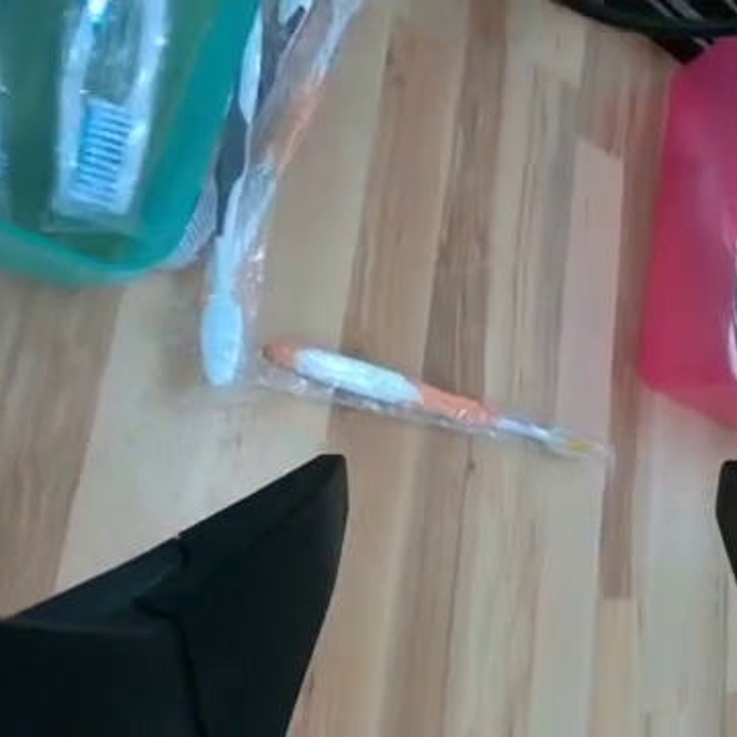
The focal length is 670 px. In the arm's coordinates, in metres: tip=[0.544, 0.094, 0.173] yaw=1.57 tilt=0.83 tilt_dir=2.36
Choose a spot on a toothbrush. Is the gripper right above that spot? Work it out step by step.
Toothbrush: pixel (338, 371)
Where the gripper would land: (208, 492)
Error right in the picture: about 0.049 m
Error up in the picture: about 0.052 m
Picture right, in the arm's axes = (cos(yaw), sin(yaw)) = (cos(1.57), sin(1.57)) = (0.001, 1.000)
Picture up, in the arm's axes = (-sin(yaw), cos(yaw)) = (-1.000, 0.001)
Move = error right * picture right + error up * picture up = 0.049 * (0.001, 1.000) + 0.052 * (-1.000, 0.001) = (-0.052, 0.049) m
Goal = tip + move = (0.544, 0.094) + (-0.052, 0.049) = (0.492, 0.143) m
Distance to move = sqrt((-0.052)^2 + 0.049^2) = 0.071 m
Lined up (within 0.02 m)? 0.071 >= 0.02, so no
